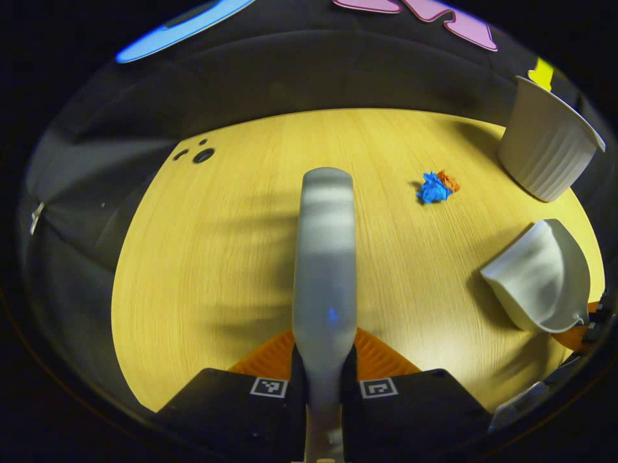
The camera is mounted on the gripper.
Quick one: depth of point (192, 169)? 35.0cm
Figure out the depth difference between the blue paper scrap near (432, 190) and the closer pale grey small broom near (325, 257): 10.5cm
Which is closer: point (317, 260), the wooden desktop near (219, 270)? Point (317, 260)
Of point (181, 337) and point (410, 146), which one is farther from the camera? Point (410, 146)
